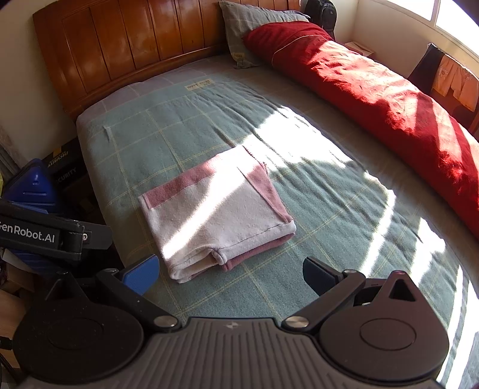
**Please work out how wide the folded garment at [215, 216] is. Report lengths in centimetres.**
~26.5 centimetres.

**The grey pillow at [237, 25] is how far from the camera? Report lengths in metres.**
~0.822 metres.

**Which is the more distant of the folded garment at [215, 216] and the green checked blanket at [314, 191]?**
The green checked blanket.

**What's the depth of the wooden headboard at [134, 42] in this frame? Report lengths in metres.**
~0.711 metres.

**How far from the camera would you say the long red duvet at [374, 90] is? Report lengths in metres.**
~0.593 metres.

